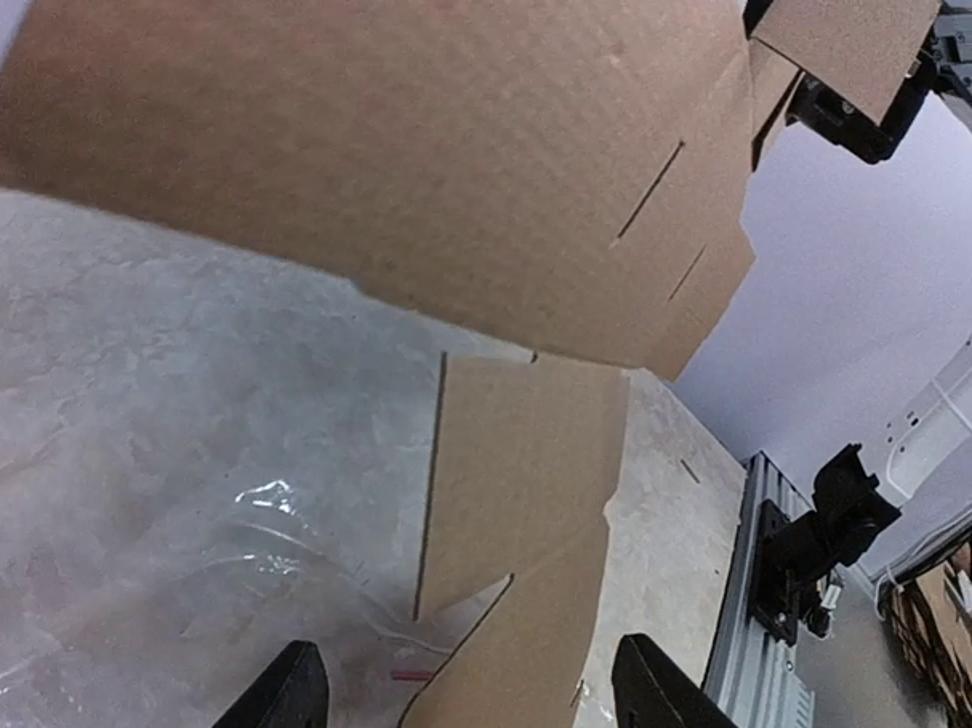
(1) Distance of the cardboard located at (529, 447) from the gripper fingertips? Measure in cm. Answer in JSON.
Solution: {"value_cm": 6.3}
